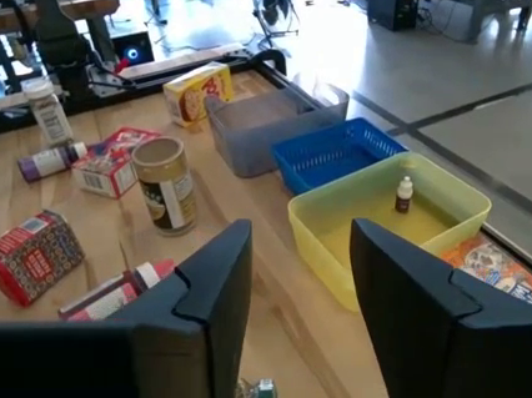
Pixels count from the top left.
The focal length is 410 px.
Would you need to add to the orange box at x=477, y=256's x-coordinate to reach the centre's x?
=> no
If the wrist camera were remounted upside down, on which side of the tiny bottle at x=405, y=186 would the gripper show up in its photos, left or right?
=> right
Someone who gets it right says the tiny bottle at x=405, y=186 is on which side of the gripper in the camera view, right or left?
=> right
